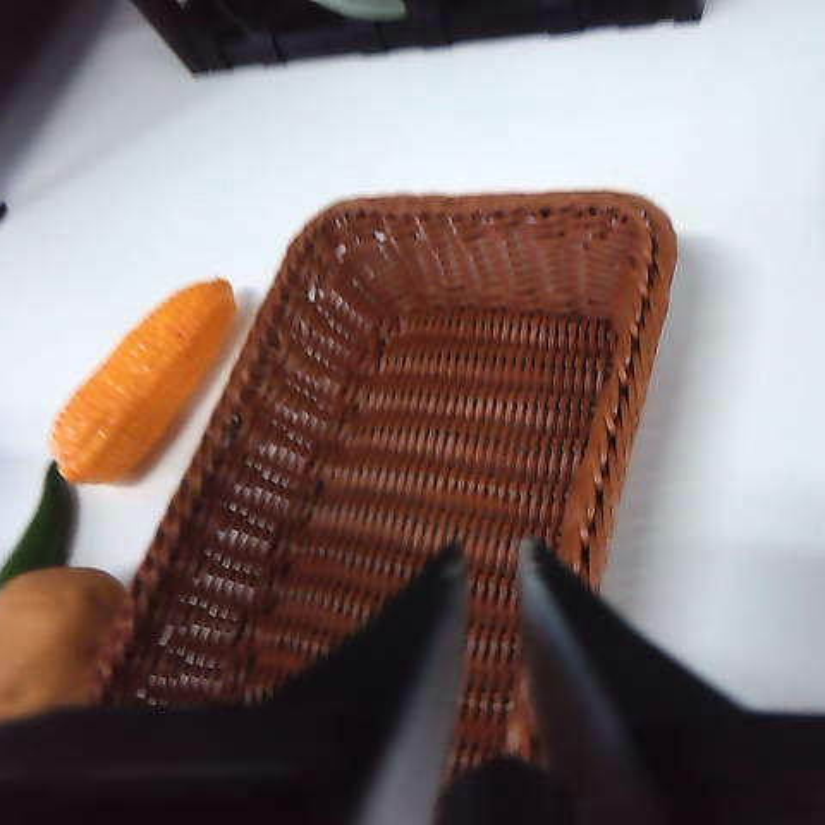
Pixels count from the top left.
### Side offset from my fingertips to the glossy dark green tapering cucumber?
It comes to 23.3 cm left.

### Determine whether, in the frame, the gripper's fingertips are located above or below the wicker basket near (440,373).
In the frame, the gripper's fingertips are below the wicker basket near (440,373).

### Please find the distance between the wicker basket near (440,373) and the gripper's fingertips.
roughly 26.1 cm

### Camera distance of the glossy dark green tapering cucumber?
About 40.4 cm from the camera.

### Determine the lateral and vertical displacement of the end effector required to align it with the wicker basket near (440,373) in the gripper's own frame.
You'd move 2.7 cm left and 4.8 cm down.

